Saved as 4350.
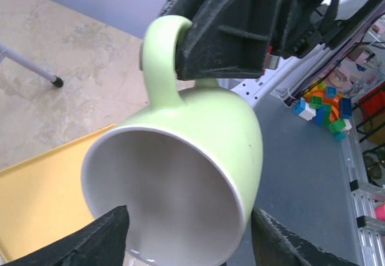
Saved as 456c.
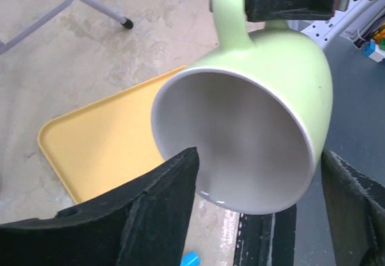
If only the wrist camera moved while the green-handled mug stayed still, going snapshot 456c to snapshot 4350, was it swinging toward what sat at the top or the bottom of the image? The top
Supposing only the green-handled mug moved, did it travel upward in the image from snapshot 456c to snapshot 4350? No
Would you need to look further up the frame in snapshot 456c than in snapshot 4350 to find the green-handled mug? Yes
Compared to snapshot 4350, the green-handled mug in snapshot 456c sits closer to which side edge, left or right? Right
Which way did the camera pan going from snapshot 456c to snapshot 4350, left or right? Right
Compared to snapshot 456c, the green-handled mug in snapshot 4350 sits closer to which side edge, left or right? Left
